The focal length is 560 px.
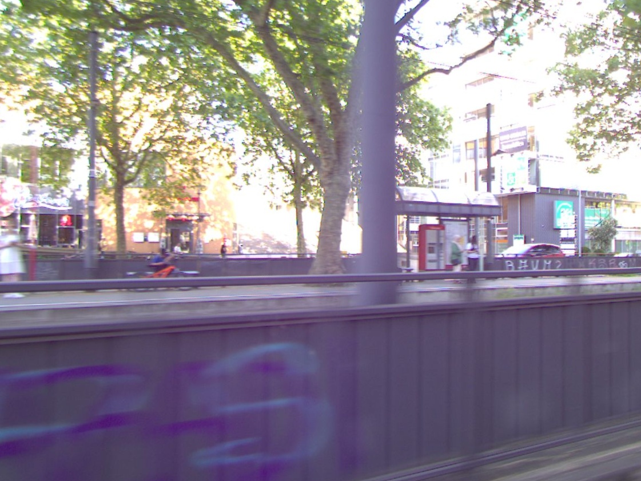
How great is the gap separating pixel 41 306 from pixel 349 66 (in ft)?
31.2

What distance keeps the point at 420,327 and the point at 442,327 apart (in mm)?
461

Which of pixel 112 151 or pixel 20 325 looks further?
pixel 112 151

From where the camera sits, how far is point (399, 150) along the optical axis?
254cm

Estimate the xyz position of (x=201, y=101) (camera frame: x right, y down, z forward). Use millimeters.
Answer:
(-6726, -7677, 32943)

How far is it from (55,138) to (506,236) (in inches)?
1615

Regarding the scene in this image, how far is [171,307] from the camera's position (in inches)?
453

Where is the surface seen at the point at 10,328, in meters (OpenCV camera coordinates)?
(-5.26, 1.44, 10.17)

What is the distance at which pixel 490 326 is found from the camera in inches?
385

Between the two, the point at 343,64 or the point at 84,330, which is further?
the point at 84,330

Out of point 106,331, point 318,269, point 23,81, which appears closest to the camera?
point 106,331

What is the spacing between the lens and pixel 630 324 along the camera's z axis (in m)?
3.11

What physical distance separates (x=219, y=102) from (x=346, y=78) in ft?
87.5

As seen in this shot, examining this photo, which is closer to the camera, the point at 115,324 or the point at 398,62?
the point at 398,62

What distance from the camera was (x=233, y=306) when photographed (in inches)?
474

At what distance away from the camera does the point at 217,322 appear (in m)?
10.9

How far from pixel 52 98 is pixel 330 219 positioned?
21977 millimetres

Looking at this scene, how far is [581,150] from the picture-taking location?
1170 inches

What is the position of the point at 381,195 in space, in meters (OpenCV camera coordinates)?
(0.28, -0.20, 2.55)

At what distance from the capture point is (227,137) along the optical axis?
34723mm

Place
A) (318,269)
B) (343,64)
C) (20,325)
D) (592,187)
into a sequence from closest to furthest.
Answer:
1. (343,64)
2. (20,325)
3. (318,269)
4. (592,187)

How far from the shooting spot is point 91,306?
10.9 metres

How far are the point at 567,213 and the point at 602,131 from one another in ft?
55.1
